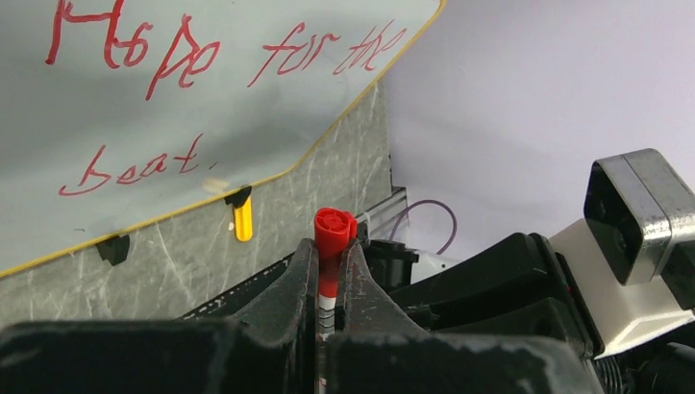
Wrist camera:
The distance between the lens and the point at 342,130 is 68.8 centimeters.
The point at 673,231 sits 14.3 centimeters from the camera.
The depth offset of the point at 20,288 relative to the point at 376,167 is -47.7 centimeters.
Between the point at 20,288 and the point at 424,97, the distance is 70.1 centimeters.
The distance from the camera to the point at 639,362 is 21.0 centimeters.
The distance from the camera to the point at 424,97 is 82.3 centimeters.
